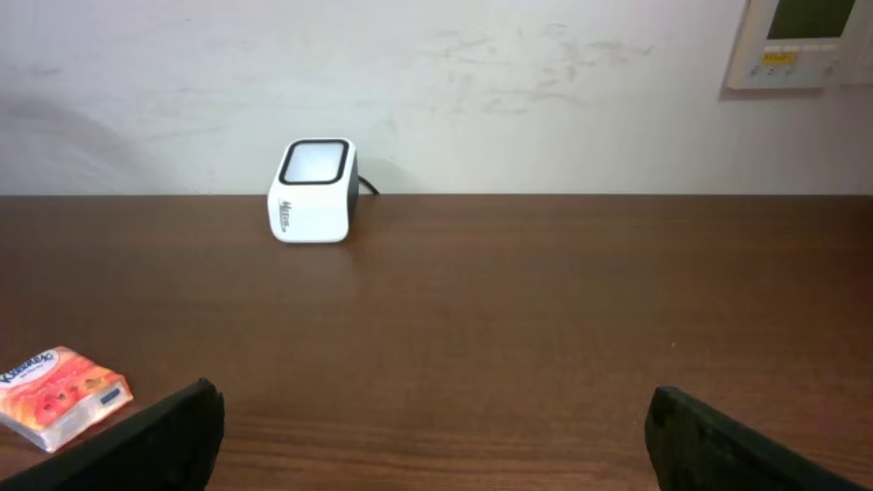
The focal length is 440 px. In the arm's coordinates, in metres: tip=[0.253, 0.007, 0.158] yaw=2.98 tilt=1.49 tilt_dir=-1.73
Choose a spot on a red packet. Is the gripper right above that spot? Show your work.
Red packet: at (62, 393)
Going straight down, the gripper lands: below the image
Gap right in the image ~ -0.246 m
Gap up in the image ~ 0.136 m
Image right, in the arm's axes = (cos(yaw), sin(yaw)) = (cos(2.98), sin(2.98)) = (-0.987, 0.161)
Image up, in the arm's axes = (-sin(yaw), cos(yaw)) = (-0.161, -0.987)
Move = gap right * image right + gap up * image up = -0.246 * (-0.987, 0.161) + 0.136 * (-0.161, -0.987) = (0.221, -0.174) m
Goal = tip + move = (0.253, 0.007) + (0.221, -0.174) = (0.474, -0.167) m
Distance to move = sqrt(0.221**2 + (-0.174)**2) = 0.281 m
Lined up (within 0.02 m)? 0.281 >= 0.02, so no
